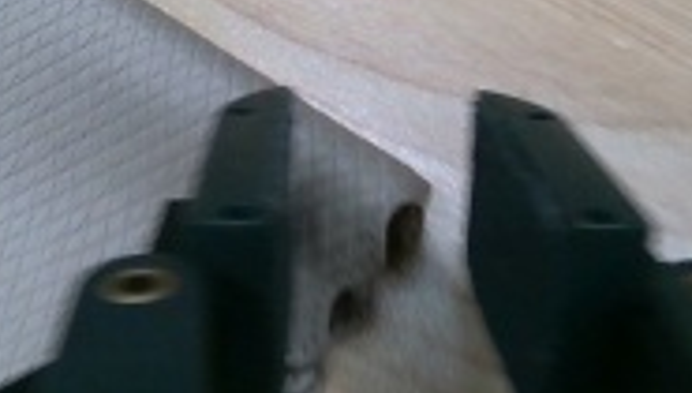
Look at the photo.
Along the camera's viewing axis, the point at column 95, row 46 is 11.2 cm out.
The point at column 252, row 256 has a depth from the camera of 7.1 cm.
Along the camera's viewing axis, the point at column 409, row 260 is 11.1 cm out.
